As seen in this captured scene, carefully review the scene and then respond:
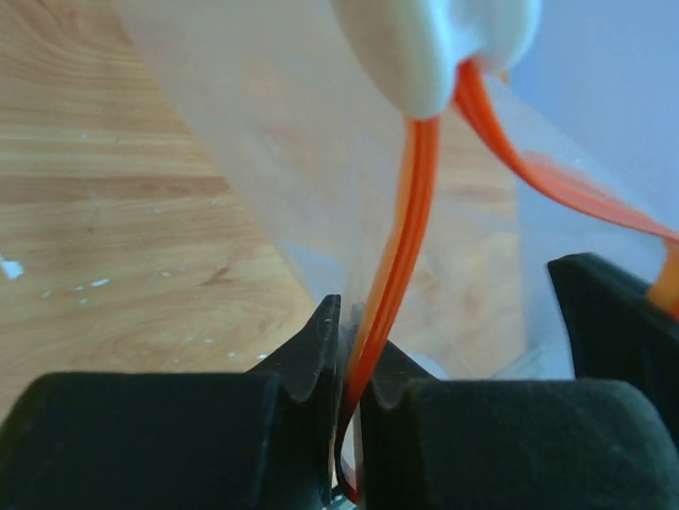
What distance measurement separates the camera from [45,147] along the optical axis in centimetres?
21.8

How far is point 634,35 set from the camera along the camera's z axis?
0.558 meters

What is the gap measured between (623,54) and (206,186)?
60.7 centimetres

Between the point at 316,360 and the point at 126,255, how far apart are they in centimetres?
20.2

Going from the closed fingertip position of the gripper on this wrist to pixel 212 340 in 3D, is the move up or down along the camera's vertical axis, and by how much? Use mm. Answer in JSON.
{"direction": "down", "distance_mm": 38}

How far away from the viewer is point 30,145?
21.4 centimetres

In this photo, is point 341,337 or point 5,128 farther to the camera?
point 5,128

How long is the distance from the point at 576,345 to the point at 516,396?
134mm

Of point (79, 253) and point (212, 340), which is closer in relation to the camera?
point (79, 253)

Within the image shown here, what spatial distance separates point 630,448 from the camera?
31 mm

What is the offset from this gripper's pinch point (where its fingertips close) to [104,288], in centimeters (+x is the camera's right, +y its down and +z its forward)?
(-13.9, -0.1, 8.9)

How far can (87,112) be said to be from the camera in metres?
0.232

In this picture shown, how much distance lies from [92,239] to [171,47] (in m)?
0.134

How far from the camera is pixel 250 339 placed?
0.307 meters

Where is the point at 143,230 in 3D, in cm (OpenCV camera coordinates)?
(-12.5, -1.8, 25.4)

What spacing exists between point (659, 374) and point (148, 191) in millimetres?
266

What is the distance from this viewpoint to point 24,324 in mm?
212

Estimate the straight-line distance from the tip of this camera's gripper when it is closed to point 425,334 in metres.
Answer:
0.339

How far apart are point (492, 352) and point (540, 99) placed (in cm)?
40.2

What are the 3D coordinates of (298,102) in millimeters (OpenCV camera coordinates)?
(-41, -135, 357)

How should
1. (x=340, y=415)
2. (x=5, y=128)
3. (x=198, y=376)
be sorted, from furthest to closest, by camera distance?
(x=5, y=128)
(x=340, y=415)
(x=198, y=376)

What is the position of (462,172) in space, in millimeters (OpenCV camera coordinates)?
(147, -109, 525)

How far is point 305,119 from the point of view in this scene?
361 mm

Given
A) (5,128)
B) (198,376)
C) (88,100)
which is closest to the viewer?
(198,376)

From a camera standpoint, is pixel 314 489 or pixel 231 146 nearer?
pixel 314 489

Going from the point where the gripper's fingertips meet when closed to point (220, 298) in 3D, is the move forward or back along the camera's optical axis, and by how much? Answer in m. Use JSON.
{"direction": "forward", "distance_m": 0.141}

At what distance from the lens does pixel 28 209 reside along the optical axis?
8.39 inches
